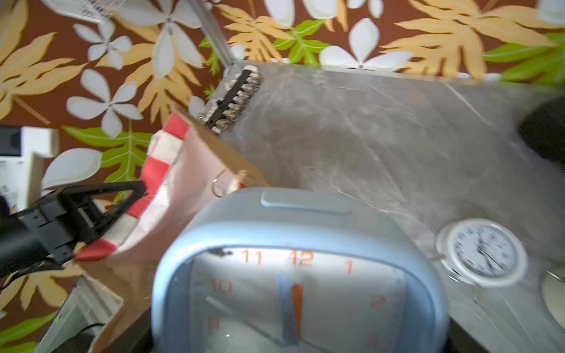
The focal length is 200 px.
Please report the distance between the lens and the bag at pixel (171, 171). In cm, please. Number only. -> 31.0
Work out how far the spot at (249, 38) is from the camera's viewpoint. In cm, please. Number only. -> 63.1
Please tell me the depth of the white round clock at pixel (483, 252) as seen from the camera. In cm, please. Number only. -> 27.2
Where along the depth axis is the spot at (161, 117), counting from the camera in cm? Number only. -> 61.0
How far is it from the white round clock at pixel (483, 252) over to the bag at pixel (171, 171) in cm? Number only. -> 46.3
